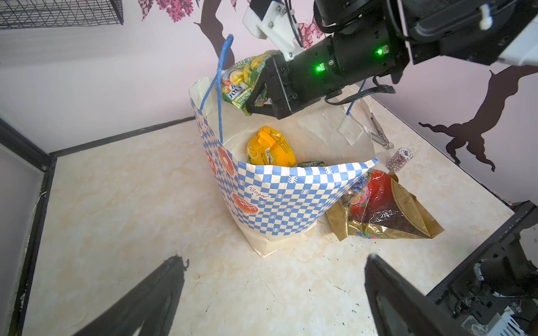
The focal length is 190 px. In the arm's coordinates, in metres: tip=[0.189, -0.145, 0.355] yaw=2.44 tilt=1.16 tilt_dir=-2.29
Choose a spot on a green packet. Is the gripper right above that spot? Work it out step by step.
Green packet: at (239, 77)
Going straight down, the gripper lands at: (263, 310)
Gap right in the picture ≈ -0.048 m
Gap up in the picture ≈ 0.268 m
Picture right, in the arm's axes = (cos(yaw), sin(yaw)) = (cos(2.44), sin(2.44)) = (-0.764, 0.645)
Picture up, in the arm's axes = (-sin(yaw), cos(yaw)) = (-0.645, -0.764)
Move = gap right × picture right + gap up × picture up = -0.048 × (-0.764, 0.645) + 0.268 × (-0.645, -0.764) = (-0.136, -0.236) m
New position = tip + move = (0.189, -0.145) + (-0.136, -0.236) = (0.053, -0.381) m
Length of the move = √((-0.136)² + (-0.236)²) = 0.272 m
Lined up (within 0.02 m)? 0.272 ≥ 0.02, so no
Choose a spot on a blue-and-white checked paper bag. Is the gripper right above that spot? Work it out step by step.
Blue-and-white checked paper bag: at (277, 198)
Going straight down, the gripper lands at: (263, 310)
Gap right in the picture ≈ 0.015 m
Gap up in the picture ≈ 0.114 m
Picture right, in the arm's axes = (cos(yaw), sin(yaw)) = (cos(2.44), sin(2.44)) = (-0.764, 0.645)
Picture up, in the arm's axes = (-sin(yaw), cos(yaw)) = (-0.645, -0.764)
Move = gap right × picture right + gap up × picture up = 0.015 × (-0.764, 0.645) + 0.114 × (-0.645, -0.764) = (-0.085, -0.077) m
New position = tip + move = (0.189, -0.145) + (-0.085, -0.077) = (0.104, -0.222) m
Length of the move = √((-0.085)² + (-0.077)²) = 0.115 m
Lined up (within 0.02 m)? 0.115 ≥ 0.02, so no
